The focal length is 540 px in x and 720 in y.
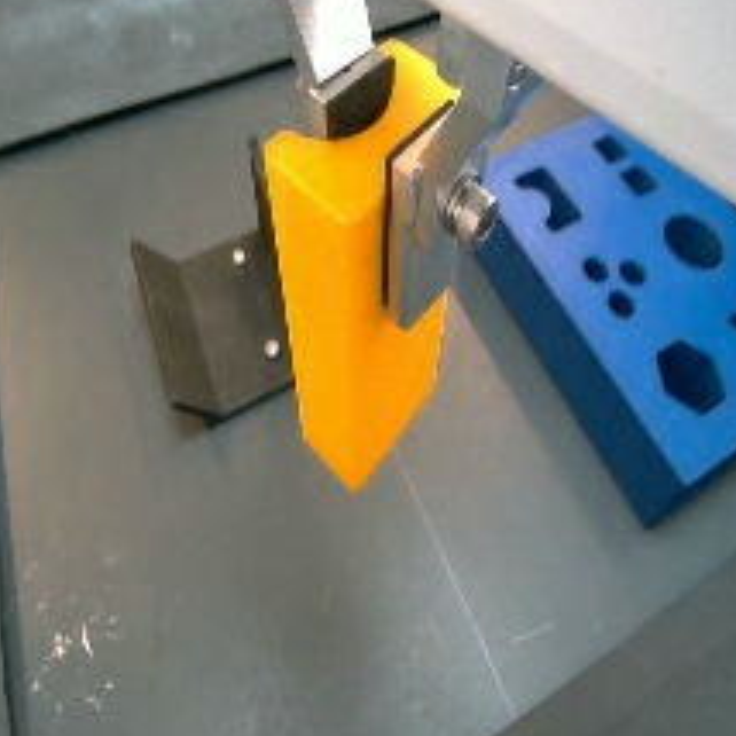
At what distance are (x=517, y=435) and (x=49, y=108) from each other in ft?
1.534

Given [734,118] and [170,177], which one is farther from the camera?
[170,177]

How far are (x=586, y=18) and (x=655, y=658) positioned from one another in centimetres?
30.1

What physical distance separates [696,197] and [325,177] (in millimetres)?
399

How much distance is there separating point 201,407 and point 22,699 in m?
0.157

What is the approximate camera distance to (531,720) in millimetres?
287

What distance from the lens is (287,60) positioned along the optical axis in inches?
22.12

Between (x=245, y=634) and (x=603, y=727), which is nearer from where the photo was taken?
(x=603, y=727)

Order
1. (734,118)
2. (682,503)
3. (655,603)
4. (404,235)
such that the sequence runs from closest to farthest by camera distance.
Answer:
(734,118)
(404,235)
(655,603)
(682,503)

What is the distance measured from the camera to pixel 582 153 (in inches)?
17.20

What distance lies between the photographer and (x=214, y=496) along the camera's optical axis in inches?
13.78

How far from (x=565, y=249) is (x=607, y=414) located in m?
0.094

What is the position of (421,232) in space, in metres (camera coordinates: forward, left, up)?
(0.126, -0.012, 0.024)

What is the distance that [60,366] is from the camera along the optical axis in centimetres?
39.0

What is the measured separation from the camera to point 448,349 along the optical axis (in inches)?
16.12

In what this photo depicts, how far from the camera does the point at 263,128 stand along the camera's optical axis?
515 millimetres

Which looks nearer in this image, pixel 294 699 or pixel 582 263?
pixel 294 699

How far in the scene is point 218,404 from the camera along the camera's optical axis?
14.60 inches

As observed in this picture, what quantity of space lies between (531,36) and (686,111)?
0.071ft

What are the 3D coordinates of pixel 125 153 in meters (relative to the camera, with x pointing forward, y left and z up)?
(0.494, 0.227, 0.151)

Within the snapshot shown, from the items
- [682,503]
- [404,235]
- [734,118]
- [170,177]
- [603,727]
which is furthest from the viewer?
[170,177]

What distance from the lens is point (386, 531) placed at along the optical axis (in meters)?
0.345

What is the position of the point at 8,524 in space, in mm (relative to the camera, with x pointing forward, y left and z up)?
(336, 230, -75)
